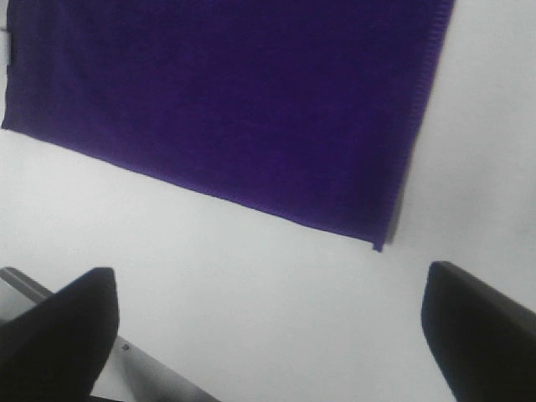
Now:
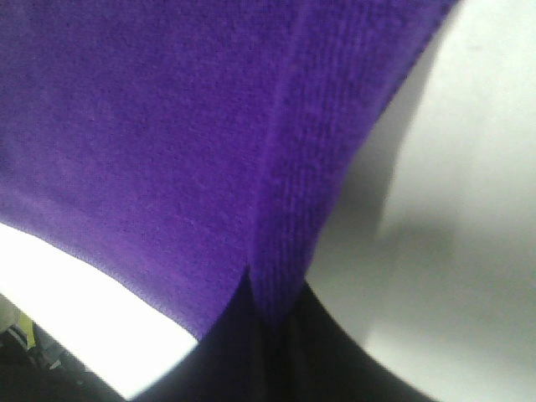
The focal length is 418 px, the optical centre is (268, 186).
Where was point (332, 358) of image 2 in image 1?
on the gripper
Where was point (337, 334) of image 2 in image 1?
on the gripper
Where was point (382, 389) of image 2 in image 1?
on the gripper
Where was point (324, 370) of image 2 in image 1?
on the gripper
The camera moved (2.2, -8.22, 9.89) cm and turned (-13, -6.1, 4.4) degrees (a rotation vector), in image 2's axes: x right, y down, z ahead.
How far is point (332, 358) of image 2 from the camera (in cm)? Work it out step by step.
Match in image 1: it moves with the camera, so can't triangulate
Depth: about 7.3 cm
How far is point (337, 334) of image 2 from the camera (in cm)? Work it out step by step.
Match in image 1: it moves with the camera, so can't triangulate
Depth: about 8.1 cm
